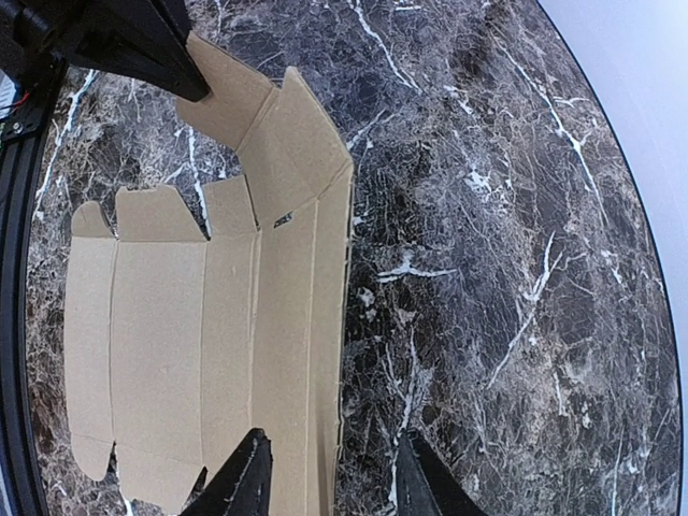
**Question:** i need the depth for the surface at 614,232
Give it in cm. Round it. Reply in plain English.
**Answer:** The camera is 33 cm from the surface at 614,232.

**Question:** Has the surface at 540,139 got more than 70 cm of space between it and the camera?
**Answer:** No.

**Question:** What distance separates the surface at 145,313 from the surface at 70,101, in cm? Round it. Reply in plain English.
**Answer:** 29 cm or so.

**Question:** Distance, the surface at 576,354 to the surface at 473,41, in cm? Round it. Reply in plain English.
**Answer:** Approximately 39 cm.

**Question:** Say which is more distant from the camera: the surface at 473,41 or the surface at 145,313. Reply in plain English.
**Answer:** The surface at 473,41 is the farther one.

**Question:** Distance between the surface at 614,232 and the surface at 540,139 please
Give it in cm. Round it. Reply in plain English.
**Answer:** Straight line: 14 cm.

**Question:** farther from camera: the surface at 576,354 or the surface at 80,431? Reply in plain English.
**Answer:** Farther: the surface at 576,354

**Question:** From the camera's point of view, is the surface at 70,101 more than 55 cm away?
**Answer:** No.

